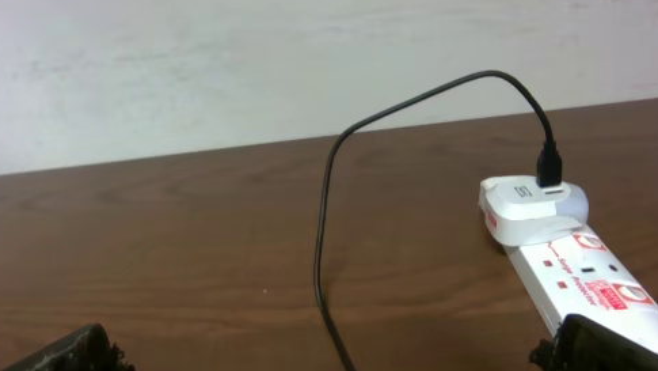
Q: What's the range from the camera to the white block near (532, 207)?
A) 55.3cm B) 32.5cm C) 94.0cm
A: B
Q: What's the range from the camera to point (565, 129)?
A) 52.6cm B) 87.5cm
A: A
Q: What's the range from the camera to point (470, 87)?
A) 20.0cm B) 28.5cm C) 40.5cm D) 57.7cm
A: D
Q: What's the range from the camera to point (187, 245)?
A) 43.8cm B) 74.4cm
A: A
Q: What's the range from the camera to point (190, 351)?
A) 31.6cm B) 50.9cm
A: A
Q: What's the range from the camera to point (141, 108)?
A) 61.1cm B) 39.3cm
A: A
